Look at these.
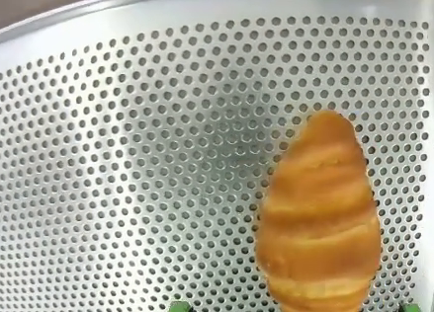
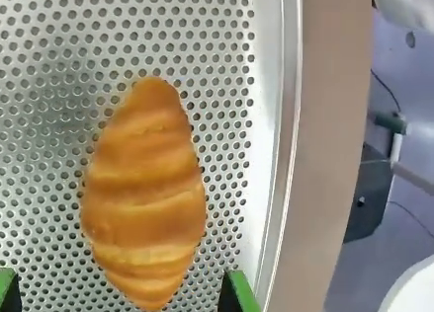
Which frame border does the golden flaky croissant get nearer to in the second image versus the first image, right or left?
left
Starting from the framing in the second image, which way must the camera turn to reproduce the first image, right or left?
left
